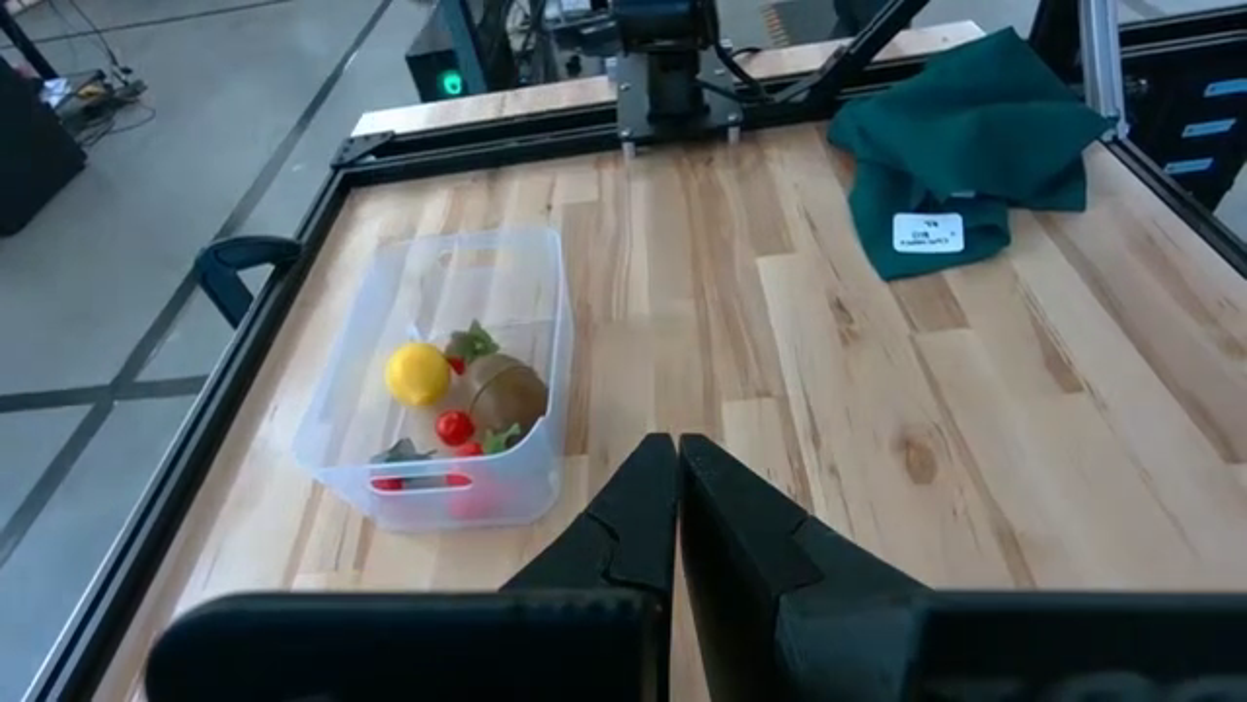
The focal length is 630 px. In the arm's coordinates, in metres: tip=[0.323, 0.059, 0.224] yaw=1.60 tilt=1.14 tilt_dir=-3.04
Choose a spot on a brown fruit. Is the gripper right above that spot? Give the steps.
Brown fruit: pixel (509, 392)
Where the gripper would land: below the picture
Error right in the picture ≈ -0.118 m
Error up in the picture ≈ 0.204 m
Picture right, in the arm's axes = (cos(yaw), sin(yaw)) = (cos(1.60), sin(1.60)) = (-0.029, 1.000)
Picture up, in the arm's axes = (-sin(yaw), cos(yaw)) = (-1.000, -0.029)
Move = error right * picture right + error up * picture up = -0.118 * (-0.029, 1.000) + 0.204 * (-1.000, -0.029) = (-0.201, -0.124) m
Goal = tip + move = (0.323, 0.059) + (-0.201, -0.124) = (0.122, -0.065) m
Length of the move = sqrt((-0.201)^2 + (-0.124)^2) = 0.236 m
Lined up (within 0.02 m)? 0.236 >= 0.02, so no
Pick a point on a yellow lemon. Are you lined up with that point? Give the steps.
Yellow lemon: pixel (417, 369)
Where the gripper would land: below the picture
Error right in the picture ≈ -0.183 m
Error up in the picture ≈ 0.227 m
Picture right, in the arm's axes = (cos(yaw), sin(yaw)) = (cos(1.60), sin(1.60)) = (-0.029, 1.000)
Picture up, in the arm's axes = (-sin(yaw), cos(yaw)) = (-1.000, -0.029)
Move = error right * picture right + error up * picture up = -0.183 * (-0.029, 1.000) + 0.227 * (-1.000, -0.029) = (-0.222, -0.190) m
Goal = tip + move = (0.323, 0.059) + (-0.222, -0.190) = (0.101, -0.131) m
Length of the move = sqrt((-0.222)^2 + (-0.190)^2) = 0.292 m
Lined up (within 0.02 m)? 0.292 >= 0.02, so no
